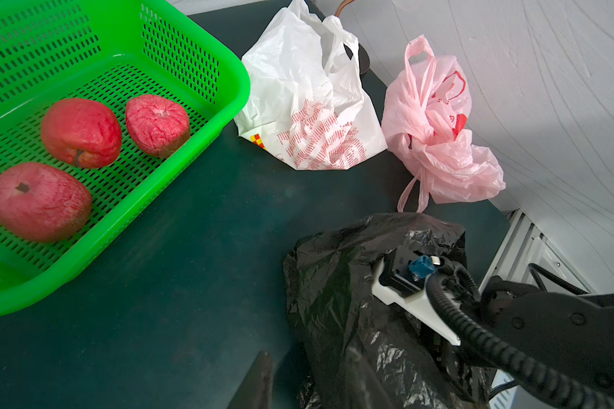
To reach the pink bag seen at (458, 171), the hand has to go right.
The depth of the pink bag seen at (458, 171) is 36.8 cm.
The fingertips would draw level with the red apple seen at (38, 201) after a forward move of 16.3 cm.
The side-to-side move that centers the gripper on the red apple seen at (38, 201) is 25.9 cm to the left.
